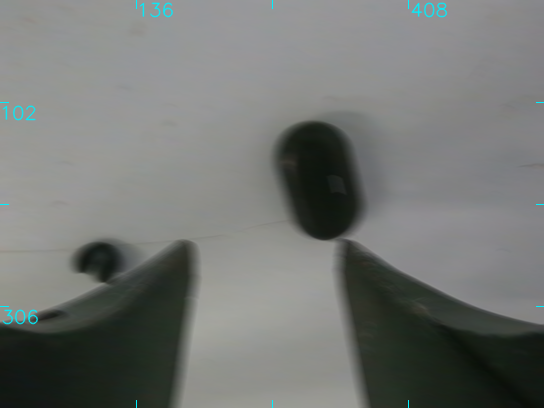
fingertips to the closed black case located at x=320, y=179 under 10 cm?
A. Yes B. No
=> A. Yes
